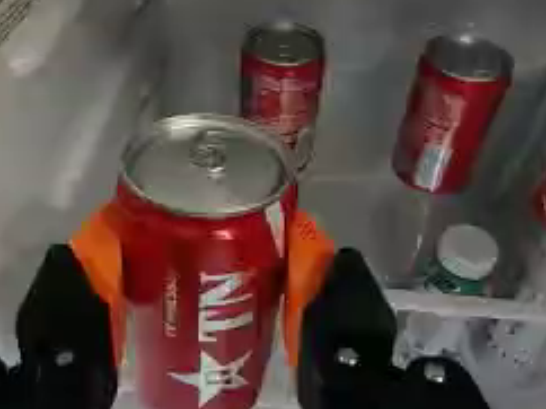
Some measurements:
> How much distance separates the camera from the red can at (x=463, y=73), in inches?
13.4
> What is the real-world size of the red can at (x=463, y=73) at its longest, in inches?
4.4
